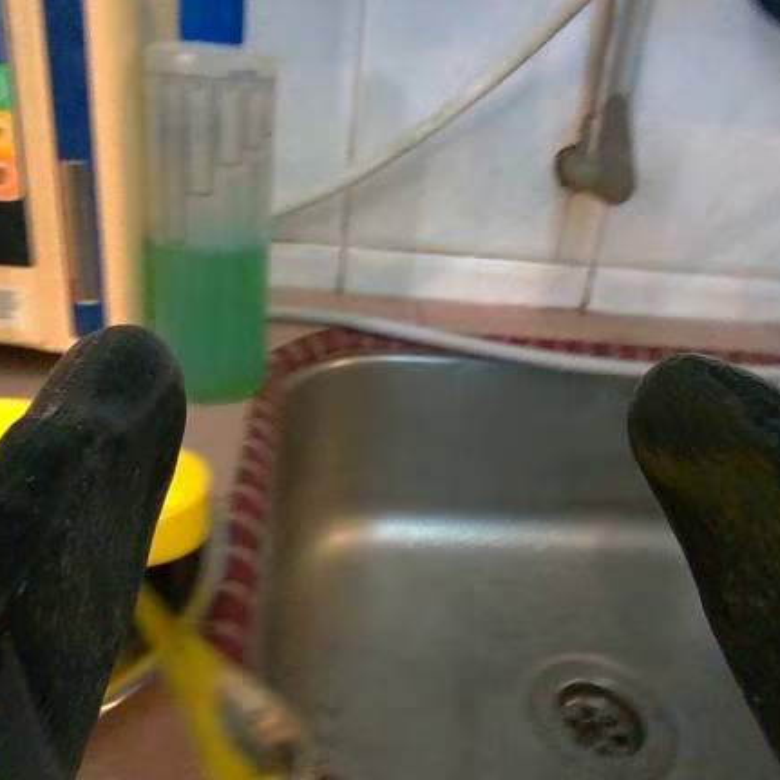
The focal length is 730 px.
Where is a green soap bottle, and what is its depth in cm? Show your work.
Position in the image: (207, 87)
Edges: (149, 177), (271, 178)
Apparent size = √((271 − 149)² + (178 − 177)²) = 122 px
True size ≈ 5.6 cm
Distance from the camera = focal length × true size / apparent size = 730 × 5.6 / 122 = 33.5 cm
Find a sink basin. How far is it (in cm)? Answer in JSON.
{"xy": [480, 612], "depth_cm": 47.6}
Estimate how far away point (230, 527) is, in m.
0.289
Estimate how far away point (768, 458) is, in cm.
7.4
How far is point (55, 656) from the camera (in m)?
0.064
